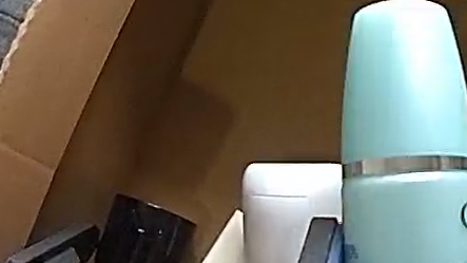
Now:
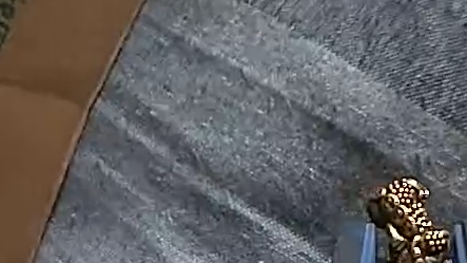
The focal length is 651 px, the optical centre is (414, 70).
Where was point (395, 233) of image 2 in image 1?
out of view
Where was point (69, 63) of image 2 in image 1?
out of view
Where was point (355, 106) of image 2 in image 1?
out of view
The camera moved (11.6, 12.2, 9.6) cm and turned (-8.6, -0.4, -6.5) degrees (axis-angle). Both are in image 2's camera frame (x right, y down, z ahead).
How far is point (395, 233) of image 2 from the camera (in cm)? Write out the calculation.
Same point in image 1: out of view, so can't triangulate
Depth ~ 12.4 cm
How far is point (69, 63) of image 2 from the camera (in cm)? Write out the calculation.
Same point in image 1: out of view, so can't triangulate
Depth ~ 13.0 cm
